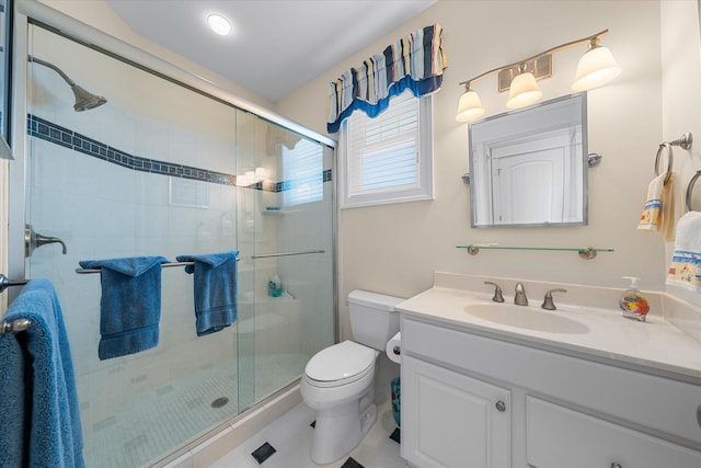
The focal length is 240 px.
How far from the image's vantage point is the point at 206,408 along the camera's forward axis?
4.76 feet

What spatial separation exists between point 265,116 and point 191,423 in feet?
6.18

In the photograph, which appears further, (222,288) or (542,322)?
(222,288)

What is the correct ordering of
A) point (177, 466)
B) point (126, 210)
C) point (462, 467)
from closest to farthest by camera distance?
point (462, 467), point (177, 466), point (126, 210)

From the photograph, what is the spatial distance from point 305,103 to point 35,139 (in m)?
1.70

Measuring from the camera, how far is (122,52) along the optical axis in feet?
3.38

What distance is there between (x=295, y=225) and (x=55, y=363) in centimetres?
153

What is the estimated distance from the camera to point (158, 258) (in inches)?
40.6

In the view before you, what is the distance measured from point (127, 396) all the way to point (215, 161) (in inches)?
61.4

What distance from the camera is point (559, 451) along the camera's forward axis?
0.76m

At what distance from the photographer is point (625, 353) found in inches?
26.9

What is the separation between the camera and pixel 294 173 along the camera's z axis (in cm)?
193

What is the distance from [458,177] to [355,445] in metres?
1.60

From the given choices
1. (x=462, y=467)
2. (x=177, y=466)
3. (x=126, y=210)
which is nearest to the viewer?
(x=462, y=467)

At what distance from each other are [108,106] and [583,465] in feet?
8.24

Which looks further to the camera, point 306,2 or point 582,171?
point 306,2

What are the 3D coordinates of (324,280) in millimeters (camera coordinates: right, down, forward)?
(-217, 388, 2031)

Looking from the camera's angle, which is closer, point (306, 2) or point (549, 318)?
point (549, 318)

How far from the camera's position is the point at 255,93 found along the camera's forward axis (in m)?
2.31

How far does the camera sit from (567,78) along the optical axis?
1109 mm

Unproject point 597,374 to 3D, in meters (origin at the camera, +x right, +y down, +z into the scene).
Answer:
(0.73, 0.41, 0.71)

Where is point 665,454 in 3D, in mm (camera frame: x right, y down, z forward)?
(828, 579, 632)

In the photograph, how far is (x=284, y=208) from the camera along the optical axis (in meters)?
1.91
